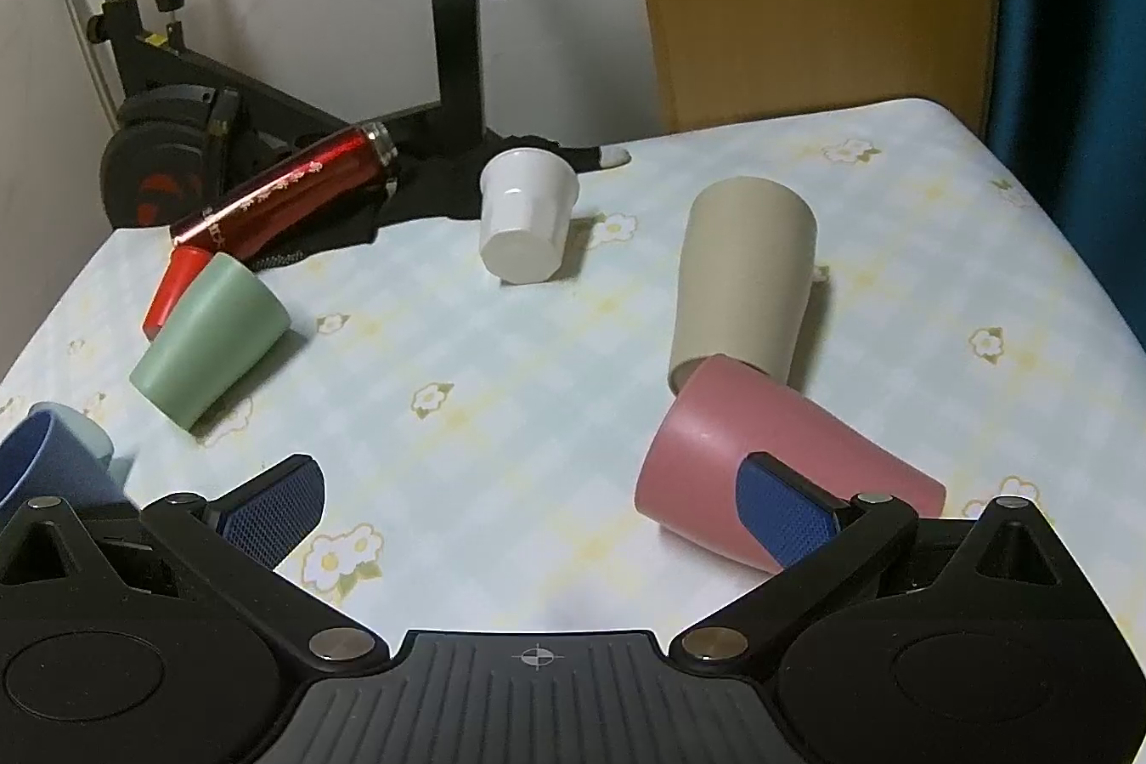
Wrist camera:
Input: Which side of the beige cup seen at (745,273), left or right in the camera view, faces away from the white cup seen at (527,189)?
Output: right
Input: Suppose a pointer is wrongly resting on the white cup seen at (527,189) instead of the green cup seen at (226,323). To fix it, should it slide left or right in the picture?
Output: left
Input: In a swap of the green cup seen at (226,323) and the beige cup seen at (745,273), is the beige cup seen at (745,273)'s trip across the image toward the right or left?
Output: left
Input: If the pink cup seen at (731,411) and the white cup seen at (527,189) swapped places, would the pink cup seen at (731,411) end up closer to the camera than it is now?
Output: no
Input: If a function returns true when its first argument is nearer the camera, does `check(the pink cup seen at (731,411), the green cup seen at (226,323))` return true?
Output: yes
